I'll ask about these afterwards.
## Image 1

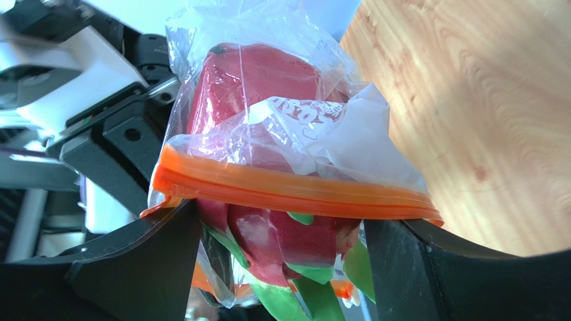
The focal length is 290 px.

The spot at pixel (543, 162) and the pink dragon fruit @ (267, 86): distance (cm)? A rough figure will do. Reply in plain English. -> Somewhere around 26 cm.
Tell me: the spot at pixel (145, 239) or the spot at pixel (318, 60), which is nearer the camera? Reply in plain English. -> I'd say the spot at pixel (145, 239).
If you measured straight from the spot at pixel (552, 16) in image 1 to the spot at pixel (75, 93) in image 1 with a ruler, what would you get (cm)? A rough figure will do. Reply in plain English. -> Somewhere around 35 cm.
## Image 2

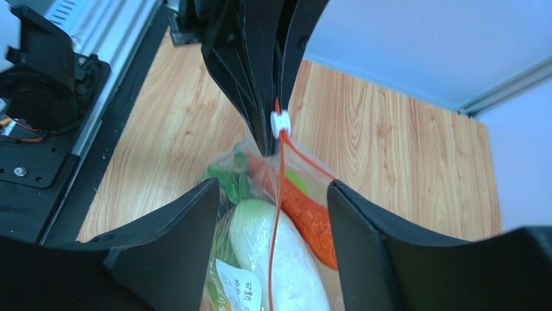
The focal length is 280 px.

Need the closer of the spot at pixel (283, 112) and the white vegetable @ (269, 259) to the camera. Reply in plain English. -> The spot at pixel (283, 112), by the look of it.
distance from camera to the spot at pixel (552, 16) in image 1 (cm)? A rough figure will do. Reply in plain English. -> The spot at pixel (552, 16) in image 1 sits about 24 cm away.
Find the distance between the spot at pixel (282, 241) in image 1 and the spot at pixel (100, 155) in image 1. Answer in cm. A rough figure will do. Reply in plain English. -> About 11 cm apart.
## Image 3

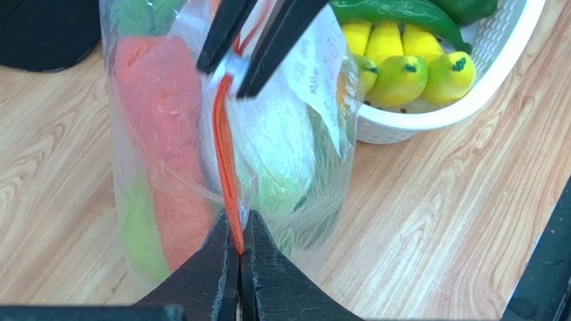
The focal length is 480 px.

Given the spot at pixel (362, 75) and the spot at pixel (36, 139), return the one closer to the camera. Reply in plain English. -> The spot at pixel (362, 75) is closer.
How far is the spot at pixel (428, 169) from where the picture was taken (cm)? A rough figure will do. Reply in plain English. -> Somewhere near 41 cm.
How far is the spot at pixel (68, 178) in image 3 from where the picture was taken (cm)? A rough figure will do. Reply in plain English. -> 39 cm or so.
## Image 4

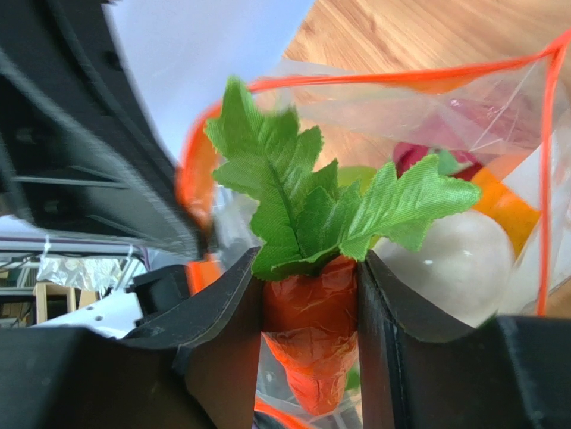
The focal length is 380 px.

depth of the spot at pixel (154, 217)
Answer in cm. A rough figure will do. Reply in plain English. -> 14 cm.
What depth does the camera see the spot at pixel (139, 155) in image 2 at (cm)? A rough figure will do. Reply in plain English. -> About 39 cm from the camera.
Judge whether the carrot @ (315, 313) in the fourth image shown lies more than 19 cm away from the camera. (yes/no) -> No
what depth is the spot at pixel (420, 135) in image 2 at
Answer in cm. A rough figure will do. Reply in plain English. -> 56 cm from the camera.
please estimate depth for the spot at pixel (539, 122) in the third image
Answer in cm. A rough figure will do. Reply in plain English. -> Maybe 43 cm.
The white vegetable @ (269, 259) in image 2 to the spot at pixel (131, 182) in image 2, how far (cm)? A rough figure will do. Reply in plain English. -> approx 25 cm
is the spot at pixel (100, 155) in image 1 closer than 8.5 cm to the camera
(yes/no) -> No
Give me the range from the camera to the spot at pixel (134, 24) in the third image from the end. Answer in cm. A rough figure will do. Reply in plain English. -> The spot at pixel (134, 24) in the third image from the end sits about 46 cm away.
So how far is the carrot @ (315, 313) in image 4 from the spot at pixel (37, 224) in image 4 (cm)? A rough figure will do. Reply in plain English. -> I get 12 cm.
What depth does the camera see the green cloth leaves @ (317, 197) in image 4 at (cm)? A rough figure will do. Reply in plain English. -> About 11 cm.
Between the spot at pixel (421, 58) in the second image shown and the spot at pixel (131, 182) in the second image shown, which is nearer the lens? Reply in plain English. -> the spot at pixel (131, 182) in the second image shown
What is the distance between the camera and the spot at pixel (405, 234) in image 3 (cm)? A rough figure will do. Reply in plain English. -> It's roughly 39 cm from the lens.
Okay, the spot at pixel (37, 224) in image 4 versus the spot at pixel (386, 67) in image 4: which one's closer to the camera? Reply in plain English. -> Going with the spot at pixel (37, 224) in image 4.
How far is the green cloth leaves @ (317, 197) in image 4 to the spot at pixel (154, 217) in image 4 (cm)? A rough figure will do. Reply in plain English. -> Roughly 6 cm in a straight line.
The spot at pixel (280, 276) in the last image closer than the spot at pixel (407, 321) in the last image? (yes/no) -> No
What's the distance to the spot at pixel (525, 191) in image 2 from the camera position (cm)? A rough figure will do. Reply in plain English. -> Depth: 52 cm.
